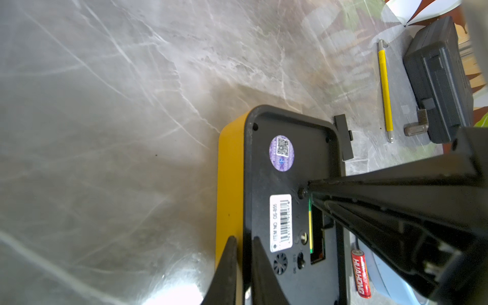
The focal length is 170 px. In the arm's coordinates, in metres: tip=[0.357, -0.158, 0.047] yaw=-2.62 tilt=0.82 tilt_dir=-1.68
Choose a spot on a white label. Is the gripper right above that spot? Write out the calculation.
White label: pixel (280, 201)
Where the gripper would land: (222, 235)
Offset right in the image ≈ 0.028 m
Offset up in the image ≈ 0.021 m
Image right, in the arm's axes = (cos(yaw), sin(yaw)) = (cos(-2.62), sin(-2.62)) = (-0.867, -0.498)
Image up, in the arm's axes = (-sin(yaw), cos(yaw)) = (0.498, -0.867)
Move = offset right × image right + offset up × image up = 0.028 × (-0.867, -0.498) + 0.021 × (0.498, -0.867) = (-0.014, -0.032) m
Goal = tip + move = (0.357, -0.158) + (-0.014, -0.032) = (0.343, -0.190) m
Distance to move = √((-0.014)² + (-0.032)²) = 0.035 m
Lined up (within 0.02 m)? 0.035 ≥ 0.02, so no
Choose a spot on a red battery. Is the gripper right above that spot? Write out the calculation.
Red battery: pixel (360, 268)
Where the gripper would land: (222, 235)
Offset right in the image ≈ 0.179 m
Offset up in the image ≈ -0.061 m
Image right, in the arm's axes = (cos(yaw), sin(yaw)) = (cos(-2.62), sin(-2.62)) = (-0.867, -0.498)
Image up, in the arm's axes = (-sin(yaw), cos(yaw)) = (0.498, -0.867)
Move = offset right × image right + offset up × image up = 0.179 × (-0.867, -0.498) + (-0.061) × (0.498, -0.867) = (-0.186, -0.036) m
Goal = tip + move = (0.357, -0.158) + (-0.186, -0.036) = (0.171, -0.194) m
Distance to move = √((-0.186)² + (-0.036)²) = 0.189 m
Lined up (within 0.02 m)? 0.189 ≥ 0.02, so no
